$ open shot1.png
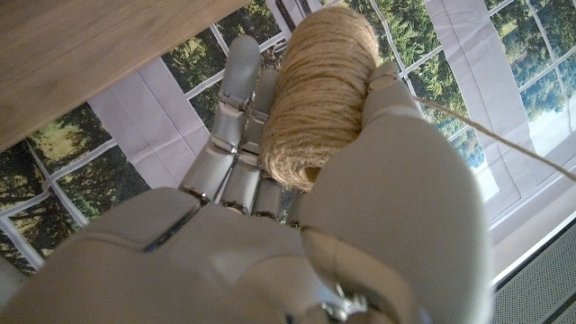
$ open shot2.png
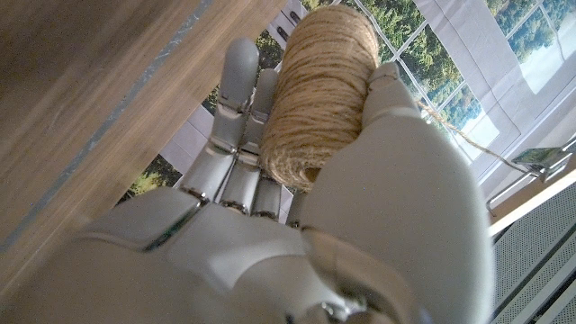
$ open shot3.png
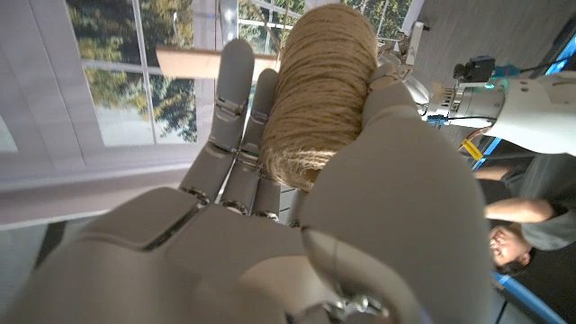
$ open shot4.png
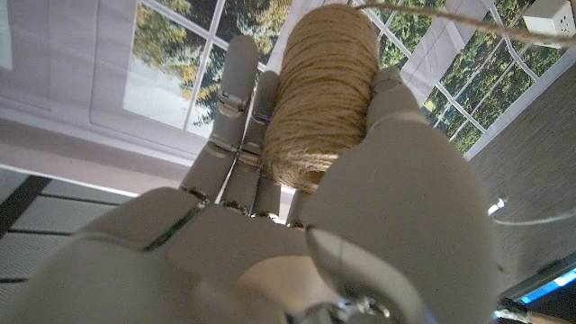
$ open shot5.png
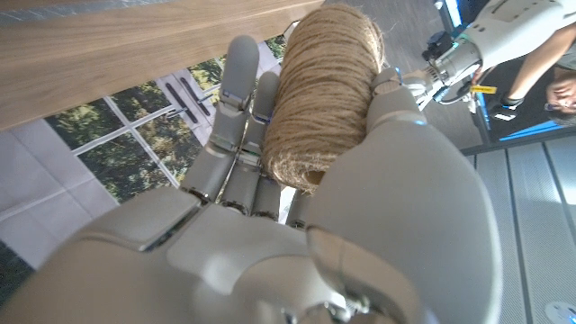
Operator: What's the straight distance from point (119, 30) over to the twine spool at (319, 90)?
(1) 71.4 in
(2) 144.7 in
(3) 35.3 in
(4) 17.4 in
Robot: (4) 17.4 in
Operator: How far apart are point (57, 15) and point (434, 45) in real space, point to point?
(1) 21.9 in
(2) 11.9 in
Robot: (1) 21.9 in
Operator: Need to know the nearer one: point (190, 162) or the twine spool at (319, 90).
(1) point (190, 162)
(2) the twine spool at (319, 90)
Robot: (2) the twine spool at (319, 90)
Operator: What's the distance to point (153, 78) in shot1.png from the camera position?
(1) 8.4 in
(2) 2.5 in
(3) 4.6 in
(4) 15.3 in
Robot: (4) 15.3 in
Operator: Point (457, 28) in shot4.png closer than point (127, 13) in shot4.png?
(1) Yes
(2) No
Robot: (2) No
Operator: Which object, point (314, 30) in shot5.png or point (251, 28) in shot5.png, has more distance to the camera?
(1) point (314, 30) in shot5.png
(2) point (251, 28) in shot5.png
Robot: (2) point (251, 28) in shot5.png
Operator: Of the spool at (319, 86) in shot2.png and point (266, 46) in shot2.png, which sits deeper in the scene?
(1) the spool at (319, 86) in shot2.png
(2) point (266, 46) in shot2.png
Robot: (2) point (266, 46) in shot2.png
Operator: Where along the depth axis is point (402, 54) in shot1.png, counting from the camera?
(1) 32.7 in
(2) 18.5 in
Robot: (2) 18.5 in
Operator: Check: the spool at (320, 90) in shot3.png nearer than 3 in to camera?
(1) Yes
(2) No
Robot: (2) No
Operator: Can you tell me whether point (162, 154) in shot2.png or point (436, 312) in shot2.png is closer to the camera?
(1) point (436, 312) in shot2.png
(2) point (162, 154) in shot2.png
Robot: (1) point (436, 312) in shot2.png
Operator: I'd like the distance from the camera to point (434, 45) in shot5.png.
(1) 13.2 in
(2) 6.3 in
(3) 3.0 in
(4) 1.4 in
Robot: (1) 13.2 in
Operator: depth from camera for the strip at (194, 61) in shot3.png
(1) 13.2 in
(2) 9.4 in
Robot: (2) 9.4 in
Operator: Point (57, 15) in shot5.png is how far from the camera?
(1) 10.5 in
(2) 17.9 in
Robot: (1) 10.5 in
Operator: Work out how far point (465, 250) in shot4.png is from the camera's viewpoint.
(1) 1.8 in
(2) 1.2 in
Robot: (1) 1.8 in
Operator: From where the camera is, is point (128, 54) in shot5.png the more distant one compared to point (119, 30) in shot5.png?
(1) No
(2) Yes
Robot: (2) Yes
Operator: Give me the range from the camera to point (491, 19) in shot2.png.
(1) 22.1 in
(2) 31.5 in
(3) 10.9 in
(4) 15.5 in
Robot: (1) 22.1 in
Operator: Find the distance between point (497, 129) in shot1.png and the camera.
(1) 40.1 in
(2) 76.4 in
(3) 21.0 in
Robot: (3) 21.0 in
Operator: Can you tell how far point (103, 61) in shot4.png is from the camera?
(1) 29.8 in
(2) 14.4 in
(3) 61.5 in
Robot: (2) 14.4 in
